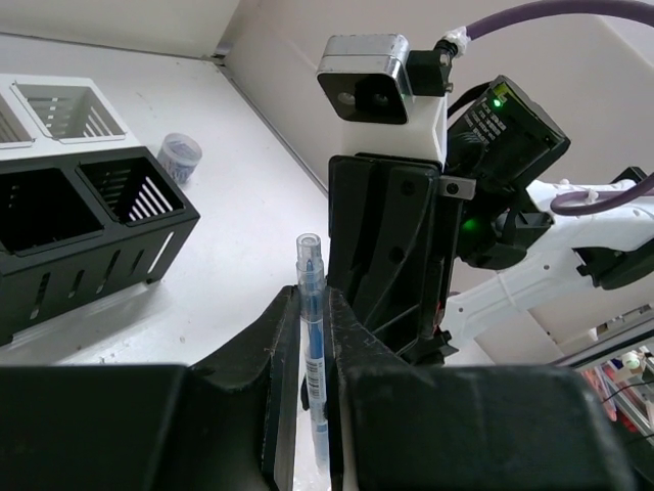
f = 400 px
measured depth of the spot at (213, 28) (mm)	863
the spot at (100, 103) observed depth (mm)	443
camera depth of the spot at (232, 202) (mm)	677
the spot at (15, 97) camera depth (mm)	378
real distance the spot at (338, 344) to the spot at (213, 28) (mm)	958
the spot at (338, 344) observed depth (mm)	90
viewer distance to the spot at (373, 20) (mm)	788
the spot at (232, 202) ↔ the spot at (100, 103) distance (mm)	264
